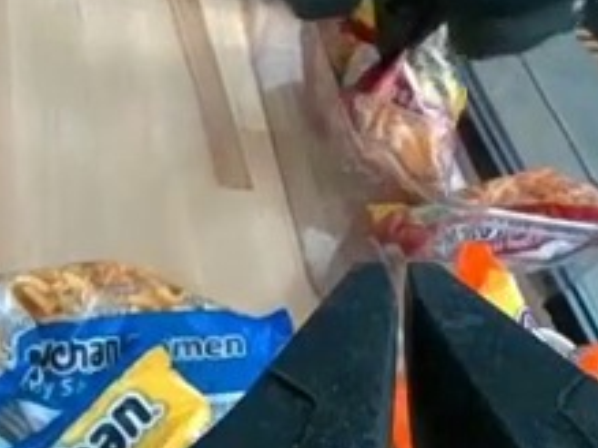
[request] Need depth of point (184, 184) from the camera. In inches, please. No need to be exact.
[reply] 19 inches
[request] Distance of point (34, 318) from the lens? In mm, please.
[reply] 263 millimetres
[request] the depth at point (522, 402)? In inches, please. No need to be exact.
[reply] 3 inches
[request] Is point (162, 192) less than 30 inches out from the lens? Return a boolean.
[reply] true
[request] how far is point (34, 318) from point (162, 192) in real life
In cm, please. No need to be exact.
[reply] 22 centimetres
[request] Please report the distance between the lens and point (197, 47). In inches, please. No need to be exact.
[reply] 23 inches
